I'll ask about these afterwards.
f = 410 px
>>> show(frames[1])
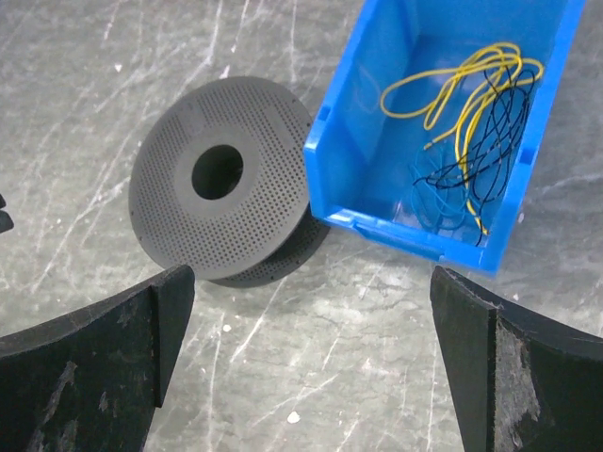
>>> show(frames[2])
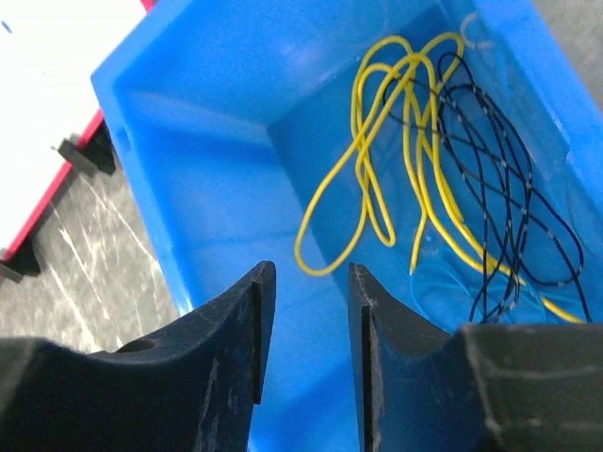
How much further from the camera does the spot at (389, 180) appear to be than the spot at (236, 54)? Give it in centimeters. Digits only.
3.7
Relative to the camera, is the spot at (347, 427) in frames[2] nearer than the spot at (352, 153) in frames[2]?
Yes.
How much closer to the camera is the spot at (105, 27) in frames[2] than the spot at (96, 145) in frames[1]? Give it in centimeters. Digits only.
27.8
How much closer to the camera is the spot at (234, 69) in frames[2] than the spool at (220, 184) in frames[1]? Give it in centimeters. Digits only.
21.6
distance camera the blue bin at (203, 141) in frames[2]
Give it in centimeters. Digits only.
20.7
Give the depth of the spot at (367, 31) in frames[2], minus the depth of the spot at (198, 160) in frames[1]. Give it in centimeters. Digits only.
-18.5
